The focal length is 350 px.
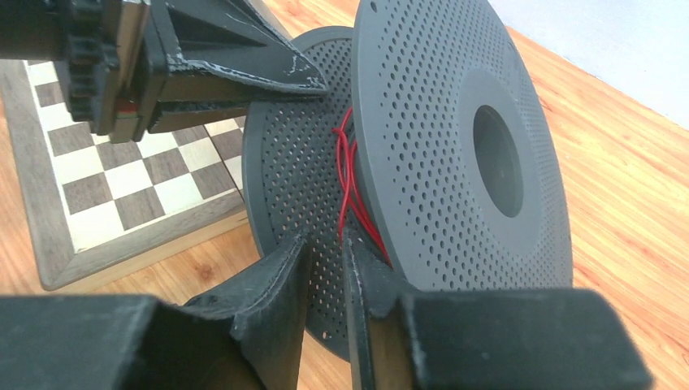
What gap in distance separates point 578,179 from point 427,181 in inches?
14.65

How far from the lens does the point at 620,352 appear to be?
3.0cm

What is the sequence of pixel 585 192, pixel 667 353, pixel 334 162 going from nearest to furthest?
pixel 334 162 → pixel 667 353 → pixel 585 192

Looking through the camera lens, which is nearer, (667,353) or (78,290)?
(78,290)

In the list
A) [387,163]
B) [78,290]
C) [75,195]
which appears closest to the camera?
[387,163]

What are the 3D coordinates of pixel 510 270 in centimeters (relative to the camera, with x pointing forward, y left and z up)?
(14.2, -6.9, -3.2)

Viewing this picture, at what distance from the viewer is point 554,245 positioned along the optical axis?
0.181 m

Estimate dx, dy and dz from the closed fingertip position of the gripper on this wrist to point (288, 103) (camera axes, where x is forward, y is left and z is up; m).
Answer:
(0.009, 0.018, 0.059)

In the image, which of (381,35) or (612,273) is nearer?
(381,35)

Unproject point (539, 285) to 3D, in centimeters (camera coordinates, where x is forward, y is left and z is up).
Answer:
(16.0, -9.2, -4.3)

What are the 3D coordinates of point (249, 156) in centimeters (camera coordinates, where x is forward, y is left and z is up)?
(14.3, 3.7, 1.5)

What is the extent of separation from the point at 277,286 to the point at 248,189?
60 mm

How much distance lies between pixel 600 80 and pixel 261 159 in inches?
23.15

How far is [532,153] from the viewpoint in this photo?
0.188 m

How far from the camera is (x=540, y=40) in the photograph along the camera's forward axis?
550mm

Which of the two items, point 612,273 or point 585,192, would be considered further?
point 585,192

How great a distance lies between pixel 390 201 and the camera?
10.1cm

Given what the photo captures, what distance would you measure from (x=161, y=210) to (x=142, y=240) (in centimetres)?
2.7

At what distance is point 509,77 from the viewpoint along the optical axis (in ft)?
0.606

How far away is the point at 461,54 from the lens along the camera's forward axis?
0.488 ft

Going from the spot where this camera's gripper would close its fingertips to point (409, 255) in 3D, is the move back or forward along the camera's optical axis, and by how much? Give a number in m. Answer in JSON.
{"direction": "back", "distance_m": 0.047}

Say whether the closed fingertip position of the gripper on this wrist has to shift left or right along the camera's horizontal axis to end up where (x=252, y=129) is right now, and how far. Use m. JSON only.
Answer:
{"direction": "left", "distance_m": 0.031}

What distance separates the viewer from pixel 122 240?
25.3 centimetres

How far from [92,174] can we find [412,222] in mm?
282

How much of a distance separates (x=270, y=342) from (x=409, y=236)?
0.048 meters

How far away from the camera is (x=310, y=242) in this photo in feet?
0.482

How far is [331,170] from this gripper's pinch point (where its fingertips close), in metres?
0.032
